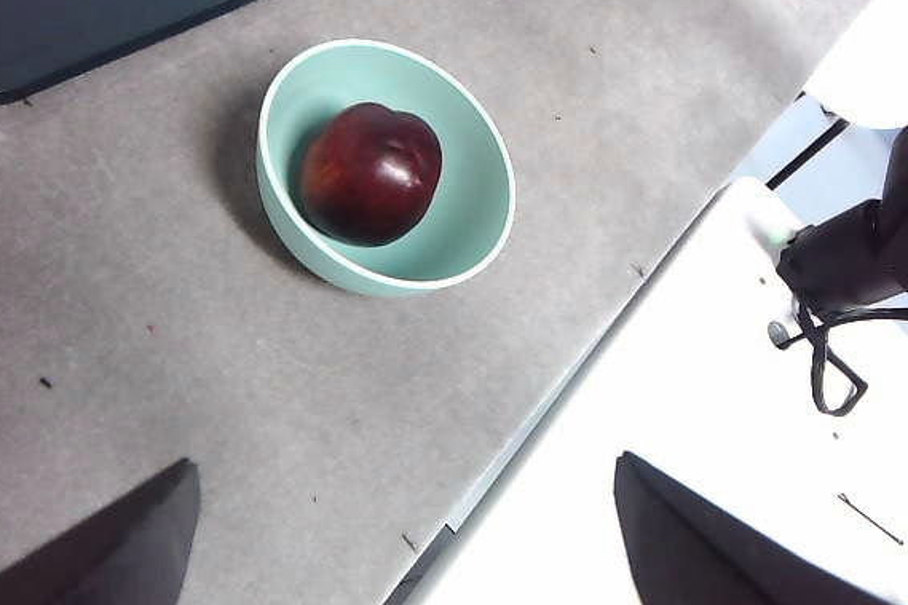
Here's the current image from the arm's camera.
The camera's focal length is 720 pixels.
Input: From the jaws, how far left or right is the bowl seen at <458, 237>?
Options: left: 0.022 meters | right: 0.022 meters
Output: right: 0.022 meters
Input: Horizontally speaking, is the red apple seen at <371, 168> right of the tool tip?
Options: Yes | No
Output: No
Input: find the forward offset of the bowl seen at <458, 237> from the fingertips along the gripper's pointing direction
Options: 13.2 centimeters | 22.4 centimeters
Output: 22.4 centimeters
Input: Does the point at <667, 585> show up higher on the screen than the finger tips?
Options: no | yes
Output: no
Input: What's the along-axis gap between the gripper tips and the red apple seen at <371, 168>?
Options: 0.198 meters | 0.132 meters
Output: 0.198 meters
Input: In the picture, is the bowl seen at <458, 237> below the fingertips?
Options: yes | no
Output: no
